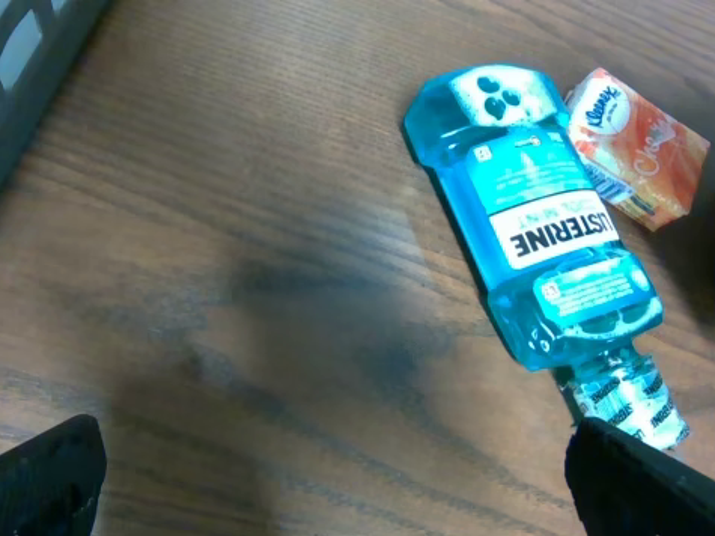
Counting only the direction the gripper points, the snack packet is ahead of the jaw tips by 6.6 in.
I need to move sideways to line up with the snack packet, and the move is 5.9 in right.
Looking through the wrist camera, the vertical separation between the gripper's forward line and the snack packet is 0.9 in up.
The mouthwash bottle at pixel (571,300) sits 5.2 in from the gripper's fingertips.
